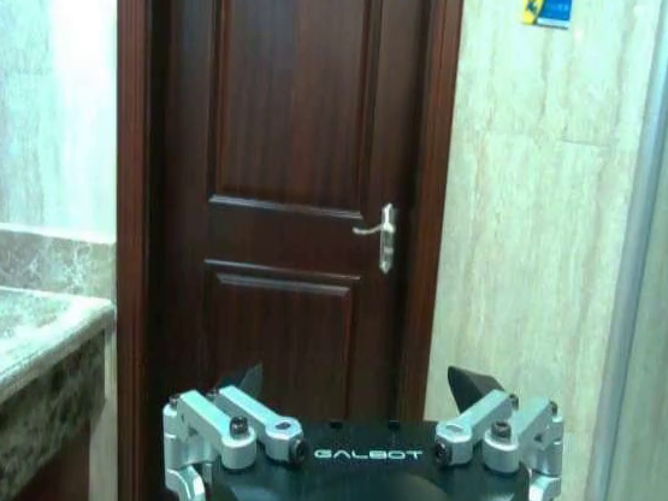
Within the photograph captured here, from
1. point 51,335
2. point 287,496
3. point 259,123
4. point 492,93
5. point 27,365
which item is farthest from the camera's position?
point 259,123

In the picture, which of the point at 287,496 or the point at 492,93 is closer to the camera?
the point at 287,496

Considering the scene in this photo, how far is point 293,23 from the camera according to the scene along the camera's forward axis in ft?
3.421

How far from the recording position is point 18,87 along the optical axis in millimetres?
966

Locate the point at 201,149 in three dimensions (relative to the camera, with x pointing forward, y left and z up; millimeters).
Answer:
(1066, 361, 206)

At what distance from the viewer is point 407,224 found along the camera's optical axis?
1053mm

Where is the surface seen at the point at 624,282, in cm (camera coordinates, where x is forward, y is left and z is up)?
(102.3, -75.9, -6.2)

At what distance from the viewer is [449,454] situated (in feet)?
0.414

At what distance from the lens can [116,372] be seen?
1.010 metres

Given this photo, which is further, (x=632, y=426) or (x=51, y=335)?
(x=632, y=426)

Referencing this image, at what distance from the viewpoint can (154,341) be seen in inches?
42.08

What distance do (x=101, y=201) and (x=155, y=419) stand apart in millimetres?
462

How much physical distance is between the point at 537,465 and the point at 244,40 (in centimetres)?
106.8

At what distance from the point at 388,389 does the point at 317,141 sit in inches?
22.01

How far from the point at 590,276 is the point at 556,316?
0.117 m

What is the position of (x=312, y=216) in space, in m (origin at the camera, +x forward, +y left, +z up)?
(1.089, 0.062, 0.072)

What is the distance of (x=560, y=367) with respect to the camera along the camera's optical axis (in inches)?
41.32

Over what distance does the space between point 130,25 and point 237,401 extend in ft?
3.322

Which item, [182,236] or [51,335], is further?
[182,236]

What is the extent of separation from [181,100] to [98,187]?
10.51 inches

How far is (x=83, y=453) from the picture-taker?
3.313ft

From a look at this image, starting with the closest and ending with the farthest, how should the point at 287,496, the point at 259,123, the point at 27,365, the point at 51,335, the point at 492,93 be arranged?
the point at 287,496, the point at 27,365, the point at 51,335, the point at 492,93, the point at 259,123

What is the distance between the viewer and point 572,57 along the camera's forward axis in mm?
978
